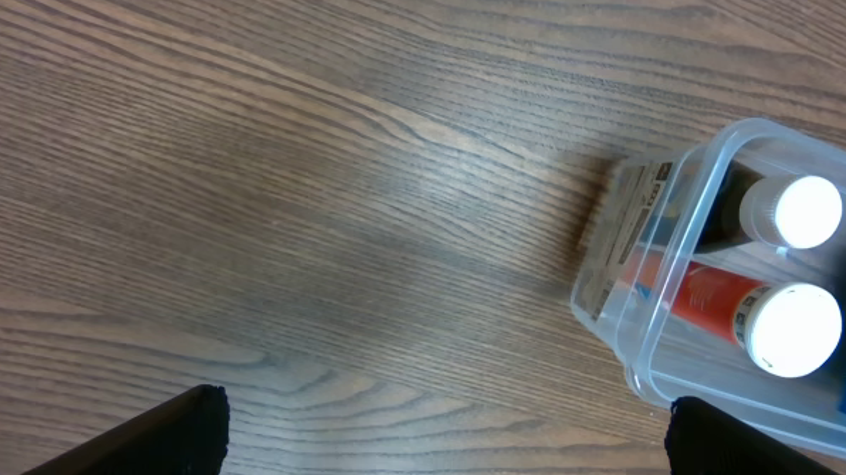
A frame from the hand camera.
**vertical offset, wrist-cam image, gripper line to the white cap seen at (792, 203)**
0.9 centimeters up

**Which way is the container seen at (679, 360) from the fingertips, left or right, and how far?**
16.1 centimeters right

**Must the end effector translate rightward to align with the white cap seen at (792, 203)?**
Yep

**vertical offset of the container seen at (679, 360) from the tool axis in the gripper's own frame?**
13.6 centimeters down

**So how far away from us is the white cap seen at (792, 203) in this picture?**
Approximately 18.0 centimeters

